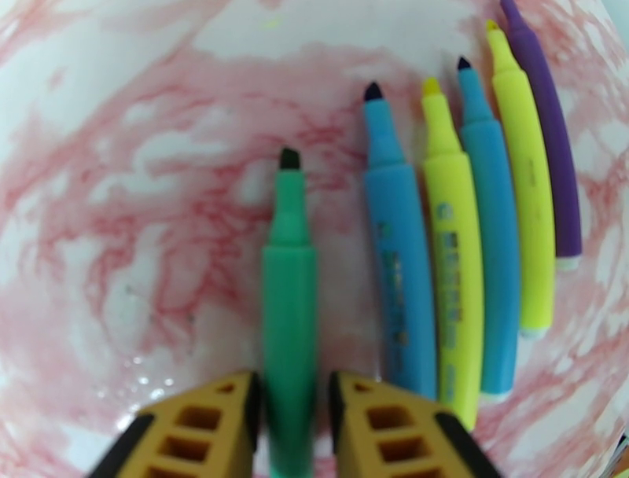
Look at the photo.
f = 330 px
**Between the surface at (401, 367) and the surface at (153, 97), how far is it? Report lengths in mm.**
It's about 112 mm.

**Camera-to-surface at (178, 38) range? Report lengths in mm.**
Maybe 90 mm.

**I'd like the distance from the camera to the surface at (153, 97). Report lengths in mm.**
90 mm from the camera.

